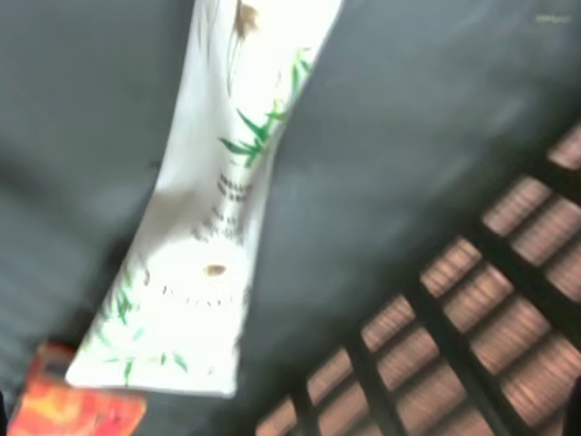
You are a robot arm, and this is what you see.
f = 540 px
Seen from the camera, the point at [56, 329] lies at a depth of 24.8 cm.
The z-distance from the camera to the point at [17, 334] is 24.8 cm.
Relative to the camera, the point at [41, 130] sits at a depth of 21.7 cm.
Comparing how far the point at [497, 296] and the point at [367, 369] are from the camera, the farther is the point at [367, 369].
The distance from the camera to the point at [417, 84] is 22.0 cm.
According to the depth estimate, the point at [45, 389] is 23.3 cm from the camera.
